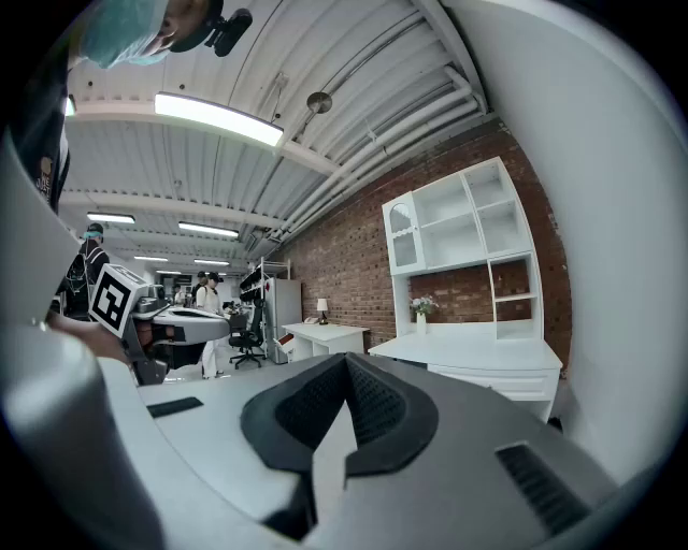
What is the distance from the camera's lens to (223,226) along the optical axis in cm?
334.9

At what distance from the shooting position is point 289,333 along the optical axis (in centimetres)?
229.5

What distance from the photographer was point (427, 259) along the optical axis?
3.741 feet

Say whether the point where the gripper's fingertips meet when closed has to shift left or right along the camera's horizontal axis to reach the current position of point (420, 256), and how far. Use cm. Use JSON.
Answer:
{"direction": "right", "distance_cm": 56.4}

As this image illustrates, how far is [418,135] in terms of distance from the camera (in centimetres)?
119.3

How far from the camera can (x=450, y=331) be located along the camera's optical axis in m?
1.136

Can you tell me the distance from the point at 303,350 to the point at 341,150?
2684mm

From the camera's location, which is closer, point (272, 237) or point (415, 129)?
point (415, 129)

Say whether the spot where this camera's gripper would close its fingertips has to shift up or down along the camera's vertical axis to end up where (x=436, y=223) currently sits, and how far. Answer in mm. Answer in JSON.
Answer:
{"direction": "up", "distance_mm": 423}

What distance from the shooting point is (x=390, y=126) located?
144.2cm

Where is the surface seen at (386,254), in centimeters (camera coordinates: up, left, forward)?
(22.0, -45.2, 175.9)

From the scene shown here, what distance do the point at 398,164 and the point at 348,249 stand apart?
1.246 meters

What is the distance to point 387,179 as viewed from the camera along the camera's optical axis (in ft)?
5.833

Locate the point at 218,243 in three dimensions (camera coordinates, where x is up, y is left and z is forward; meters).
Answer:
(0.922, 3.818, 4.136)

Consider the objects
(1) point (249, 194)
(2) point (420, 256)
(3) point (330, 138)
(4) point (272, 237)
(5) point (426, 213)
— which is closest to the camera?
(2) point (420, 256)

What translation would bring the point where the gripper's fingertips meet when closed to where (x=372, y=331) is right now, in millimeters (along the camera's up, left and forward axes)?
(-622, -322, 1724)

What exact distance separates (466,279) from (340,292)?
156.8cm

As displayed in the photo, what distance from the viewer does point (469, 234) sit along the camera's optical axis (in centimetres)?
108.2

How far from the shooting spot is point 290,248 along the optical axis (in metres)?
3.688

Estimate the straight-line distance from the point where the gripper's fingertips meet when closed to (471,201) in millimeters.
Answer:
1285

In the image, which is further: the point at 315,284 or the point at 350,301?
the point at 315,284

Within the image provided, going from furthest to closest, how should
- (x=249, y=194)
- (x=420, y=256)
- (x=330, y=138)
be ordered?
(x=249, y=194) > (x=330, y=138) > (x=420, y=256)

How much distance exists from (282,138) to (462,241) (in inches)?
75.15

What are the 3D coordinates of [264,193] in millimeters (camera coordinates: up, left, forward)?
(1412, 1419, 2529)

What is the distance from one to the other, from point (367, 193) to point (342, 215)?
0.511 meters

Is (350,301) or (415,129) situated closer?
(415,129)

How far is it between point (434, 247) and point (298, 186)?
7.506 ft
